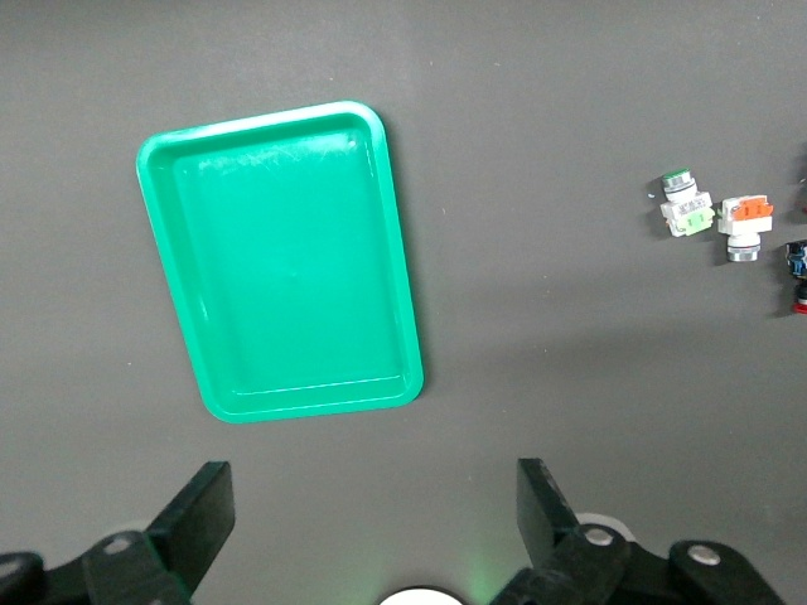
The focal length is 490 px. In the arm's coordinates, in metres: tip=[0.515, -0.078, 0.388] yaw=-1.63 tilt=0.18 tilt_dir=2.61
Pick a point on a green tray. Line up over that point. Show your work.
Green tray: at (272, 213)
Spot straight below the gripper: (426, 277)
Error right in the image ~ -0.169 m
Error up in the image ~ 0.073 m
Image right, in the arm's axes = (cos(yaw), sin(yaw)) = (cos(-1.63), sin(-1.63)) = (-0.059, -0.998)
Image up, in the arm's axes = (-sin(yaw), cos(yaw)) = (0.998, -0.059)
Move = error right * image right + error up * image up = -0.169 * (-0.059, -0.998) + 0.073 * (0.998, -0.059) = (0.083, 0.164) m
New position = tip + move = (0.515, -0.078) + (0.083, 0.164) = (0.598, 0.086) m
Distance to move = sqrt(0.083**2 + 0.164**2) = 0.184 m
Lined up to begin with (within 0.02 m)? 0.184 >= 0.02, so no
